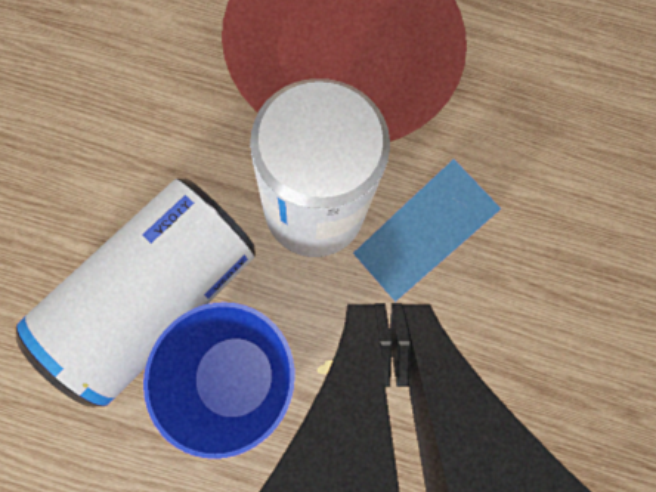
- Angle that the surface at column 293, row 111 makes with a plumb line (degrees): 90
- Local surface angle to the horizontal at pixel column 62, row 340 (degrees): 1
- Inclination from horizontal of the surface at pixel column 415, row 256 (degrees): 29
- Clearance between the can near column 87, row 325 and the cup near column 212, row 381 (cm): 0.4
